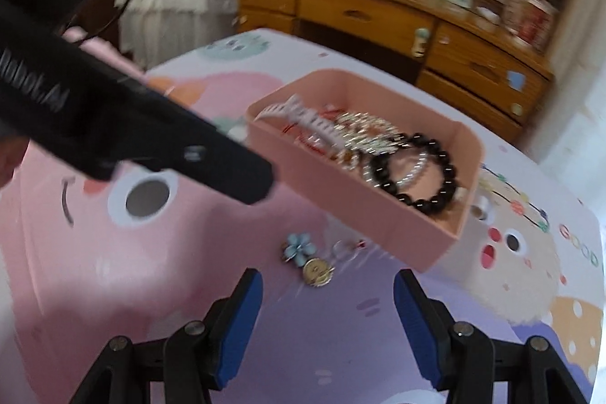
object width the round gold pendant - 19 mm
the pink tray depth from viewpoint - 166 mm
